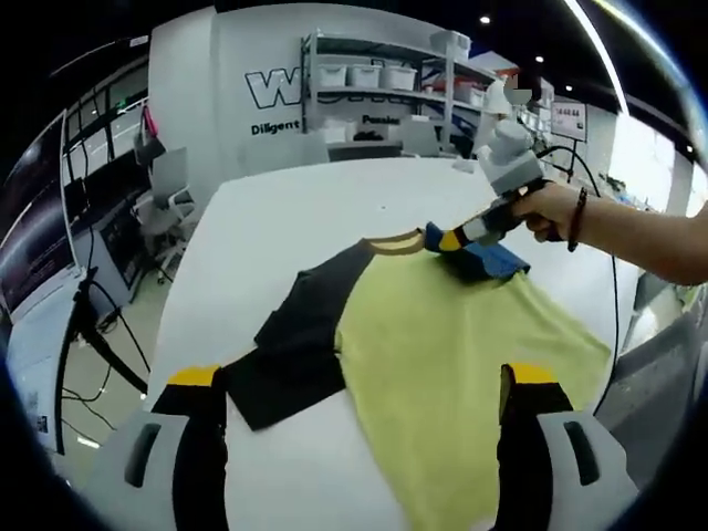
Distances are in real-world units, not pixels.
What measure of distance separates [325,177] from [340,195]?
20.7 centimetres

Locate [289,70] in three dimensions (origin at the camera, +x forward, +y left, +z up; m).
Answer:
(1.794, 0.754, 2.103)

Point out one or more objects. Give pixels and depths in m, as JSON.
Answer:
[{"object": "yellow shirt", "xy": [444, 354], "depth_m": 0.234}]

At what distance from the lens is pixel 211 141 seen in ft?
5.675

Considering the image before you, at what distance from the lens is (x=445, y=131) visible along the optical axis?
2237 mm

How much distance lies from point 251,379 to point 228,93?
269.3 centimetres

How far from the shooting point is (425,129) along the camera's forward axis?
6.985 feet

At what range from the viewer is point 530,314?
0.878ft

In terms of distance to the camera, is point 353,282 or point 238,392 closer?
point 238,392

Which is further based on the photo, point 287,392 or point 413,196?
point 413,196

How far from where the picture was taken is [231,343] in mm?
248

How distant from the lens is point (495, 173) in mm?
206

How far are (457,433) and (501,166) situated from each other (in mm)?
268

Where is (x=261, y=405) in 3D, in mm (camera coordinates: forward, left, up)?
(189, 97, -139)

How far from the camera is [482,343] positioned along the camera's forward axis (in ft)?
0.792

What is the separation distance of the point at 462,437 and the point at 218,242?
0.533 metres

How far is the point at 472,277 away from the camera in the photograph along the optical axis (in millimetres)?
339

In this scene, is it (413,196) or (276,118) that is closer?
(413,196)
